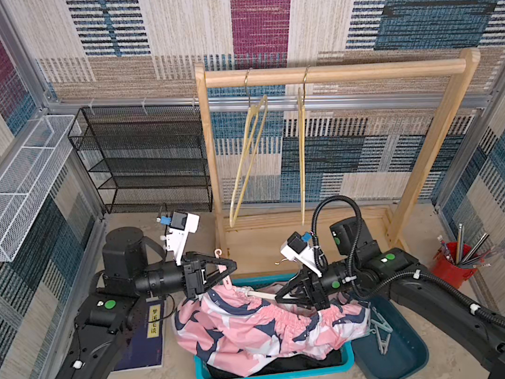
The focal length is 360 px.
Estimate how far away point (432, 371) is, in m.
0.874
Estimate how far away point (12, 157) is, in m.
0.795
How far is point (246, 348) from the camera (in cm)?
74.0
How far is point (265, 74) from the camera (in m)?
0.655
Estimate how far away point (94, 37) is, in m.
0.829
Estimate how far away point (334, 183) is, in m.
1.216
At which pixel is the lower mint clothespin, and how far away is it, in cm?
(380, 321), 94.1 cm
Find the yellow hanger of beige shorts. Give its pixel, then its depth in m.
(247, 159), 1.135 m
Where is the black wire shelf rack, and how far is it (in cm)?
(140, 159), 111.6 cm
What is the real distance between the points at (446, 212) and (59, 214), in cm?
125.5
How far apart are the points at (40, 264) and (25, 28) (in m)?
0.565
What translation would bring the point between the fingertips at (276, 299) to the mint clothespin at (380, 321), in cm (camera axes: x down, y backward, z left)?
9.4, -20.5, -28.7
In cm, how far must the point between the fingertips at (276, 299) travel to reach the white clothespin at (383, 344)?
35.4
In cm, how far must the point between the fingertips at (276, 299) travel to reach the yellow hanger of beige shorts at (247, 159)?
55.4
